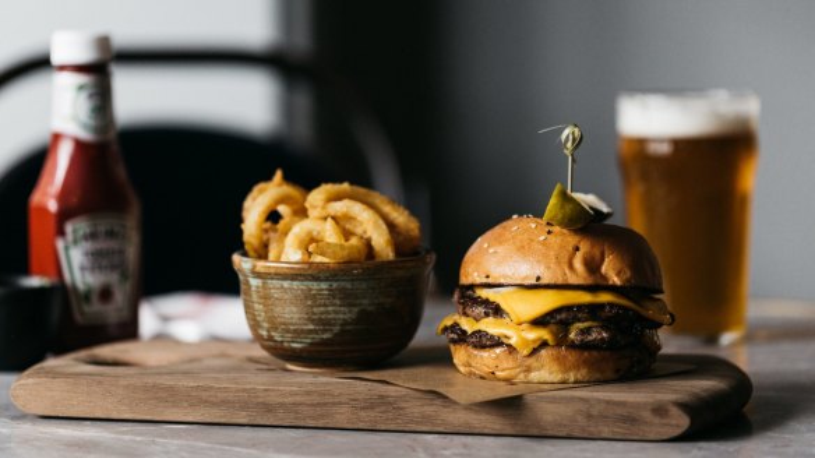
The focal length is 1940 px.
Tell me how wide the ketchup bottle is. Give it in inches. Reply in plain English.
2.6 in or so.

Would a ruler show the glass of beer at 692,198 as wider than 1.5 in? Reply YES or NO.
YES.

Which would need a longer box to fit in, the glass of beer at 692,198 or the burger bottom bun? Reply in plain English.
The glass of beer is larger.

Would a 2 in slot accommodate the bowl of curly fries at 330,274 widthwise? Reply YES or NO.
NO.

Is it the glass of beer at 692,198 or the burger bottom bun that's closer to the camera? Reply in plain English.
The burger bottom bun sits closer.

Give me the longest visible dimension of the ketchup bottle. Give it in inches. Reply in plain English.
That's around 7.5 in.

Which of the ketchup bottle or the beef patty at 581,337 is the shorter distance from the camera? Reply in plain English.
The beef patty is in front.

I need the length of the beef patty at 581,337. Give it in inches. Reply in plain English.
close to 4.1 in

